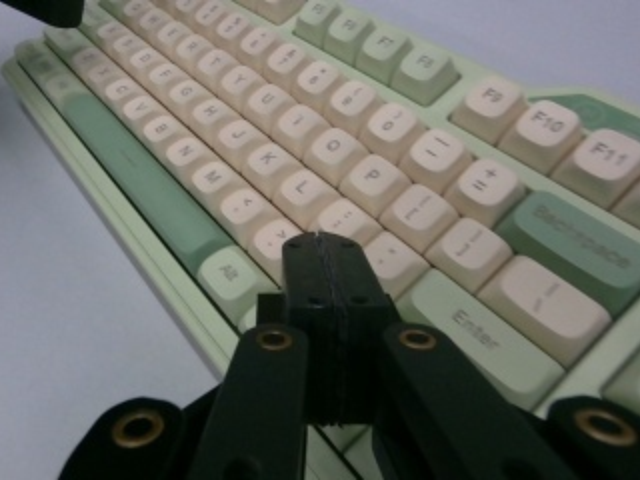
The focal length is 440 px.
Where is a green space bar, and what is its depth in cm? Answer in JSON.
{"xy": [191, 233], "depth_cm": 14.9}
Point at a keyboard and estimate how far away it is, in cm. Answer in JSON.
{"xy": [253, 123], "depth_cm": 17.5}
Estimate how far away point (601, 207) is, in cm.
12.5
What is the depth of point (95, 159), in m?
0.19
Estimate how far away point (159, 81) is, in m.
0.19
